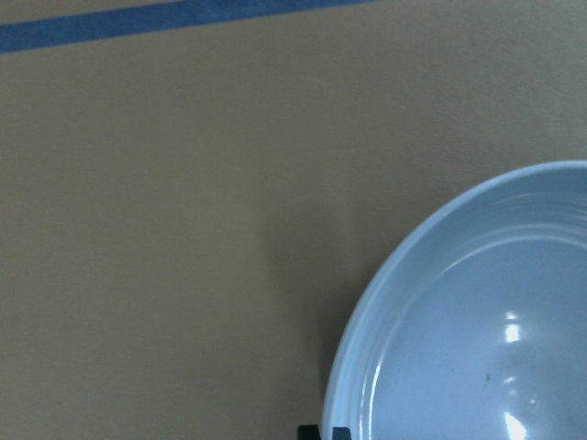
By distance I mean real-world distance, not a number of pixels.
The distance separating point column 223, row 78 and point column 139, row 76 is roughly 0.032 m.
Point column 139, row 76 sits 0.168 m from the camera.
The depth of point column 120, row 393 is 0.170 m.
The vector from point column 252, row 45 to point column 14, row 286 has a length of 0.134 m.
